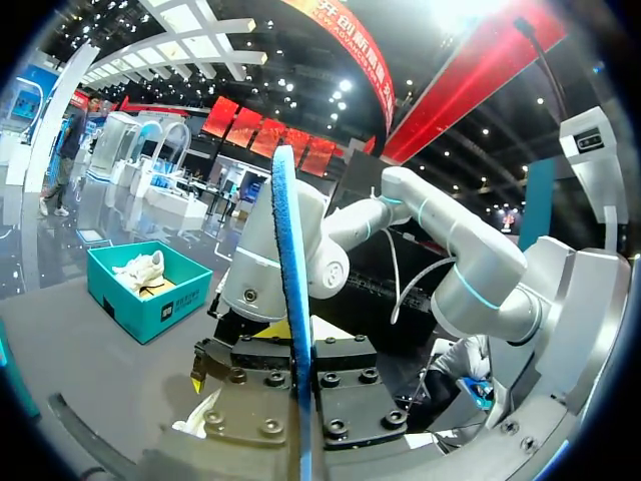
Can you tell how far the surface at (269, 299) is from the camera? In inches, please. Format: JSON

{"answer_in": 9.8}

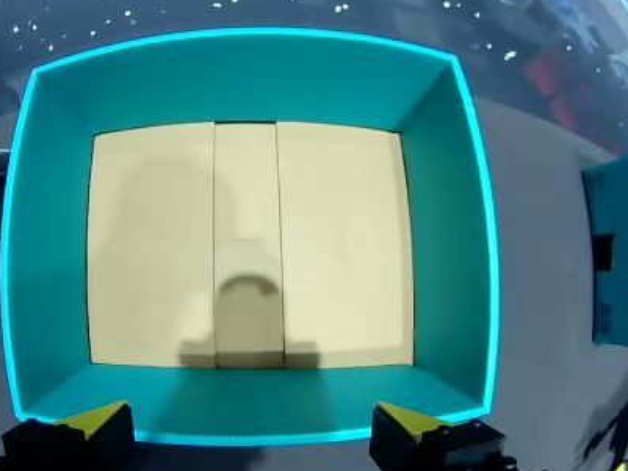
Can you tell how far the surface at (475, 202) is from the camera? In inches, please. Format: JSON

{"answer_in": 9.6}

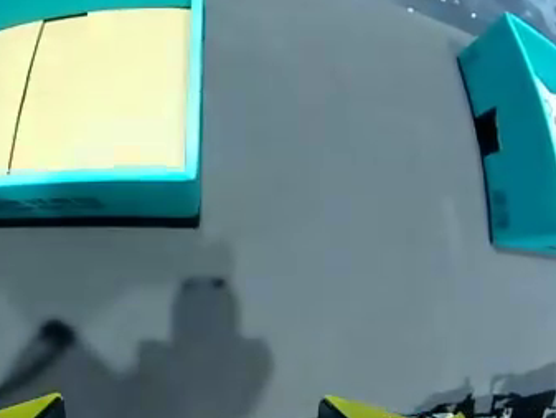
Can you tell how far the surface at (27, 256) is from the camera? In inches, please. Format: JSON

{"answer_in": 12.0}

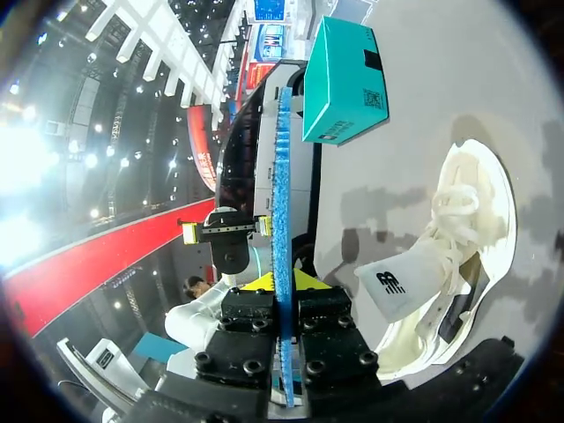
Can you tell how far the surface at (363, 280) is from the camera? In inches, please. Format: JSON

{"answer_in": 4.7}

